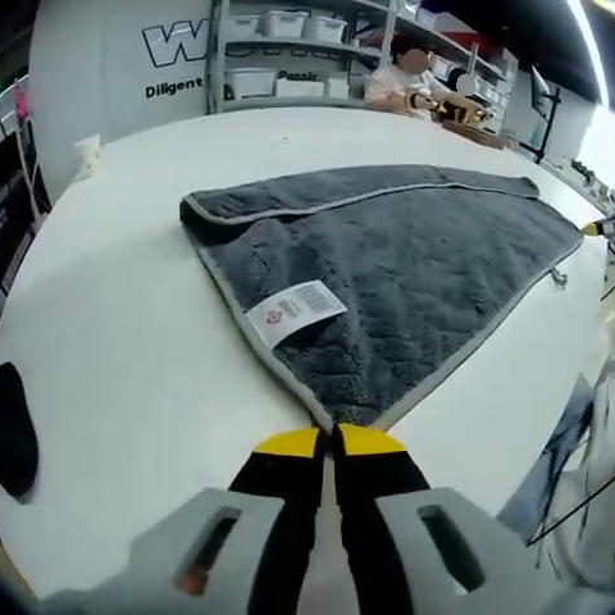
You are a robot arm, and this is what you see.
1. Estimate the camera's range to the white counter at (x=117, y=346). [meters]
0.139 meters
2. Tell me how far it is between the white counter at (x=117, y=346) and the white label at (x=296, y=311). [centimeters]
12.5 centimeters
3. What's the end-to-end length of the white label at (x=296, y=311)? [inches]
2.0 inches
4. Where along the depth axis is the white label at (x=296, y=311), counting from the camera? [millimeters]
153 millimeters
